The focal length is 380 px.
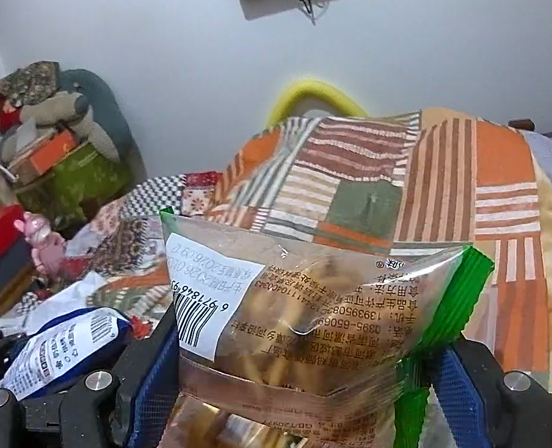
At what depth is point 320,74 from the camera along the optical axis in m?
1.434

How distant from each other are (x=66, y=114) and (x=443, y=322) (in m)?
1.823

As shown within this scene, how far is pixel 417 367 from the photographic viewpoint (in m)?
0.090

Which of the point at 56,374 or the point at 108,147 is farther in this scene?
the point at 108,147

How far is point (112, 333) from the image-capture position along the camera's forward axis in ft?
0.485

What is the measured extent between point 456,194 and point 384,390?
53.0 cm

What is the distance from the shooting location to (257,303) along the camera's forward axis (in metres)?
0.092

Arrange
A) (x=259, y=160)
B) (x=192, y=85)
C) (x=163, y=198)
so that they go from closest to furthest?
1. (x=259, y=160)
2. (x=163, y=198)
3. (x=192, y=85)

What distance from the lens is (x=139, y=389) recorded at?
0.075 metres

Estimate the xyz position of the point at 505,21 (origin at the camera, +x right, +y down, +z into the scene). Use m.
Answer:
(0.879, -0.790, 1.113)

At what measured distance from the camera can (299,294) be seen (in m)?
0.091

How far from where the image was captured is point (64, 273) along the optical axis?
3.291 feet

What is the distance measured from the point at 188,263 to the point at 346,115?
1472mm

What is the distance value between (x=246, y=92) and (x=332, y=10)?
50.4 centimetres

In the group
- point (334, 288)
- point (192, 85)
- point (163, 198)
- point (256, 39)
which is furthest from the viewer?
point (192, 85)

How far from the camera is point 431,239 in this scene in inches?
20.78

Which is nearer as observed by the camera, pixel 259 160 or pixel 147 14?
pixel 259 160

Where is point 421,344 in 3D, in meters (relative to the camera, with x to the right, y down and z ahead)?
(0.036, 0.031, 0.087)

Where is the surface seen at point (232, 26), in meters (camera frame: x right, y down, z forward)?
(-0.187, -0.801, 1.384)

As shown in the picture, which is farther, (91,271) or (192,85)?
(192,85)

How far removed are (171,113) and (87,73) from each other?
49.9 centimetres

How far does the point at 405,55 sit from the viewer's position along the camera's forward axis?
4.286 feet

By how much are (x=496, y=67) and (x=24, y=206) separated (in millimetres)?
2167
